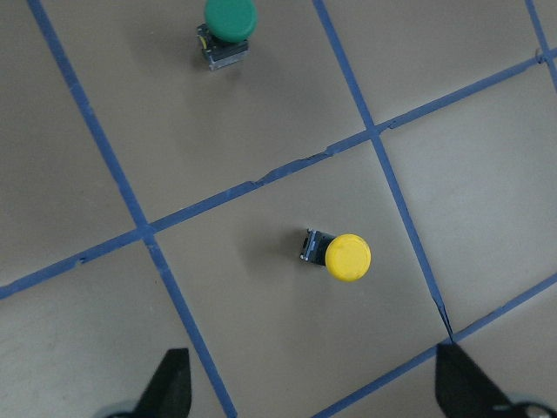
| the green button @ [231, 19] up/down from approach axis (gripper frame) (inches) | up: 7 |
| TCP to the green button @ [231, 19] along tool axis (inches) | 6 |
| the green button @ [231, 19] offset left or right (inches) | left: 2 |
